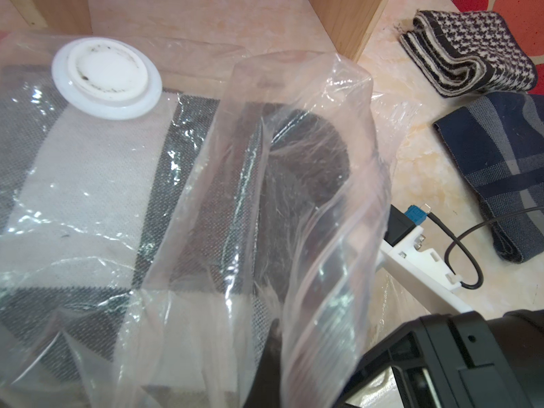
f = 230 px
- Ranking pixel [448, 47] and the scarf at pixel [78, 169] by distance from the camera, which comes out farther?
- Pixel [448, 47].
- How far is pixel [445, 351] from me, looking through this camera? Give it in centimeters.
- ~9.4cm.
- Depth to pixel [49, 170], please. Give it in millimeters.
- ~134mm.
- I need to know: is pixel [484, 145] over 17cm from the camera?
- Yes.
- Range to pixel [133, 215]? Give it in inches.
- ~5.5in.
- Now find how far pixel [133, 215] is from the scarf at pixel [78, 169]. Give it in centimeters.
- ~3.8cm.
